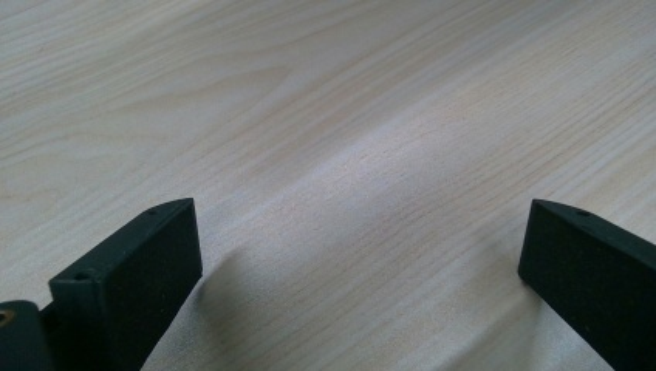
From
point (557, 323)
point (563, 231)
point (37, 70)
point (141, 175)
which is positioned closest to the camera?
point (563, 231)

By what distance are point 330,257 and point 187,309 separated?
5.2cm

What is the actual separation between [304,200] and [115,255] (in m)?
0.076

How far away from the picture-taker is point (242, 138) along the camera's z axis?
0.485ft

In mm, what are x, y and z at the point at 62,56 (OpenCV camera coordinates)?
(-144, -70, 181)

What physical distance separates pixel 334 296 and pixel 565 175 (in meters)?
0.102

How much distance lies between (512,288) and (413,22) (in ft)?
0.466

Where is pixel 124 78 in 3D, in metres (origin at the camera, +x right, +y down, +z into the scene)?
(-0.104, -0.055, 0.170)

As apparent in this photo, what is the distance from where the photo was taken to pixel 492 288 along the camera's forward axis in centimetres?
11.3

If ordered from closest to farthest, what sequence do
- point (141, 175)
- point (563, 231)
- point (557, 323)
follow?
point (563, 231) → point (557, 323) → point (141, 175)

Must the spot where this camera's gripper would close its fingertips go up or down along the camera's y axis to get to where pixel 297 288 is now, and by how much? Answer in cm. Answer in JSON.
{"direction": "down", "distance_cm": 2.8}

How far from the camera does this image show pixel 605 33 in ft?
0.561

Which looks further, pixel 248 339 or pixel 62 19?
pixel 62 19

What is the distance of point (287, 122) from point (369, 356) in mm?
99

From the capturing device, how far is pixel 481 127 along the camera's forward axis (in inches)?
5.71

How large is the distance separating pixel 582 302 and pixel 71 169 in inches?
7.27

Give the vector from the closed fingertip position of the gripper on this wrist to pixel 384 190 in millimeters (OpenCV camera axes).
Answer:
(12, -5, 19)

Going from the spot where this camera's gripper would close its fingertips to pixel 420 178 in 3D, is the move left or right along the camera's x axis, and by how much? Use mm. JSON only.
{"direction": "right", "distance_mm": 27}

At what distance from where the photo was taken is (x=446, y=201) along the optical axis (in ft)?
0.423

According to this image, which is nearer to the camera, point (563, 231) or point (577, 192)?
point (563, 231)

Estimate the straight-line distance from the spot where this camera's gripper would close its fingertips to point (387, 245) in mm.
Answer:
20

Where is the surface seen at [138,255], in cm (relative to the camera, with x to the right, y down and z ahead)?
(-3.7, 1.4, 6.5)

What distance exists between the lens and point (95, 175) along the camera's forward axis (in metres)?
0.142

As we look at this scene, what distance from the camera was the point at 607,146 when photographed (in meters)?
0.138

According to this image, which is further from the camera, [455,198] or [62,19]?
[62,19]

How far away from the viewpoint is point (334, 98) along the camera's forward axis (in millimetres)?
157

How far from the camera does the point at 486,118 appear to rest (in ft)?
0.483
